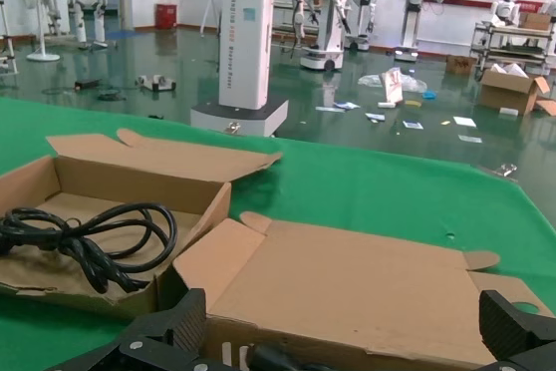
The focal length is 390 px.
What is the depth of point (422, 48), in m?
6.703
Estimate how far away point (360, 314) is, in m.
0.320
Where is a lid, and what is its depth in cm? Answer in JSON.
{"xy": [174, 159], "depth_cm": 59.6}
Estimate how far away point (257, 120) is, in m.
2.467
